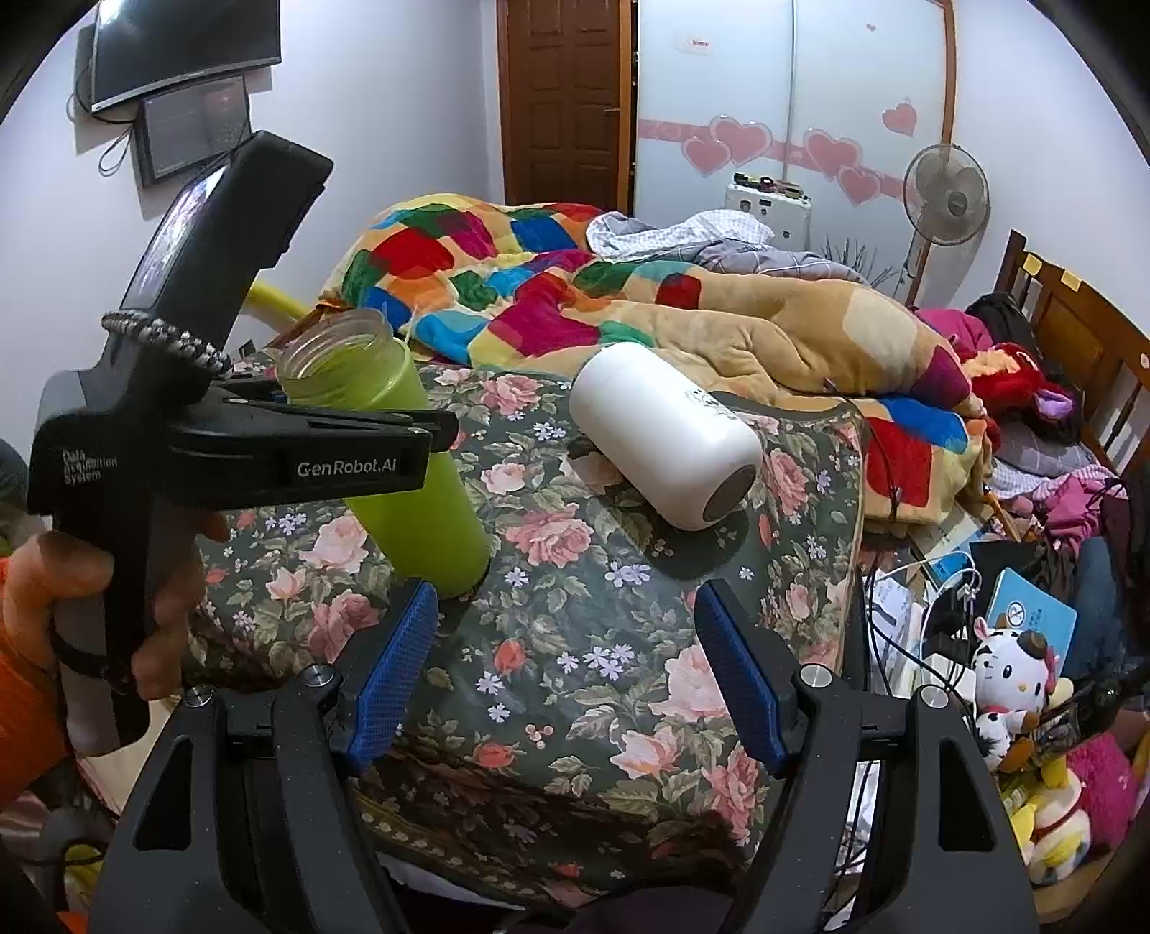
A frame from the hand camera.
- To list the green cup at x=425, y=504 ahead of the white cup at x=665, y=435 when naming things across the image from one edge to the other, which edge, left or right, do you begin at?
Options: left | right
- left
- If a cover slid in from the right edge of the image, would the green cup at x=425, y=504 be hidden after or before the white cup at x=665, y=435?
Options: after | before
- after
